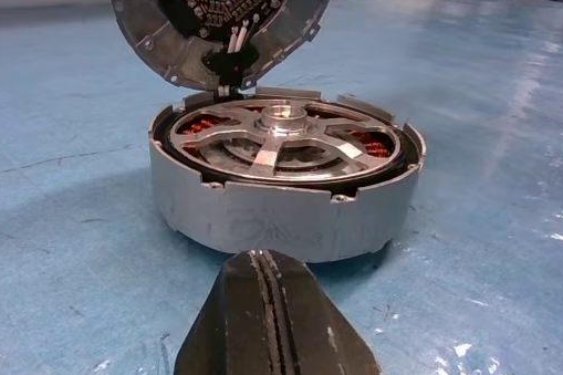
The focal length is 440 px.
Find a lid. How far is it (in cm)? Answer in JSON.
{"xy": [209, 22], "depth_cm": 16.7}
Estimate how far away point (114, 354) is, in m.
0.113
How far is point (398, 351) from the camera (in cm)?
11.9
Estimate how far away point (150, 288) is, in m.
0.135
